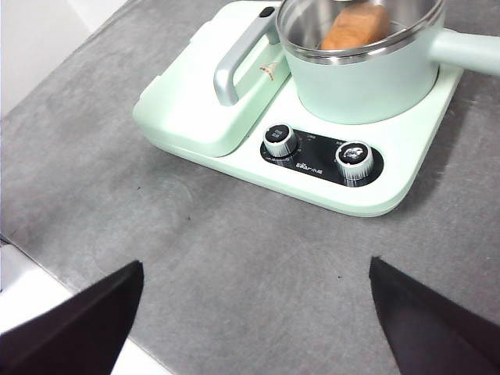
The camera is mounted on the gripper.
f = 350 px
Operator: left/right + up/down from the gripper's centerline to the potato at (355, 26)
Answer in centimetres. Answer in JSON. Count right and down as positive.
Robot: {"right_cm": 9.2, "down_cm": -9.2}
Operator: left/right + up/down from the gripper's centerline to the steamer at (359, 87)
Answer in centimetres. Answer in JSON. Positive means right and down.
Robot: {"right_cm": 9.7, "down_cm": -3.9}
Operator: i need the depth for the steamer at (359, 87)
Answer in centimetres. Answer in JSON.
Robot: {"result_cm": 33.2}
